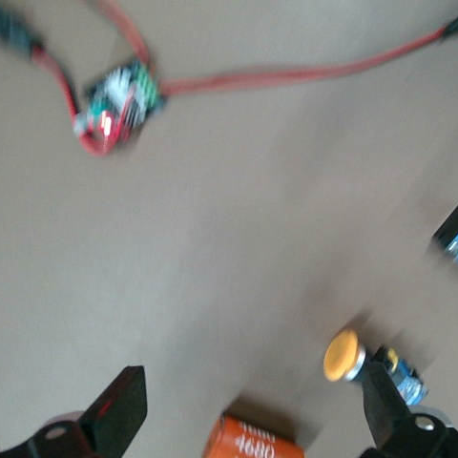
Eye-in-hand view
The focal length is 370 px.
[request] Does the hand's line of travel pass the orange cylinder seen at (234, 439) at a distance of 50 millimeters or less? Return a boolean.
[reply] False
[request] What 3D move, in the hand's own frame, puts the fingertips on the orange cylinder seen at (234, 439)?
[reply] Left 28 millimeters / down 121 millimeters / forward 130 millimeters
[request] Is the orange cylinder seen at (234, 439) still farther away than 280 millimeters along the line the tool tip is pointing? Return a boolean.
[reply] False
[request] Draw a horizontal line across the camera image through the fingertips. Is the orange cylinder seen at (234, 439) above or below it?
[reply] Below
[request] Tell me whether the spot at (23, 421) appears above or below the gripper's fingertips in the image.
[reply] Below
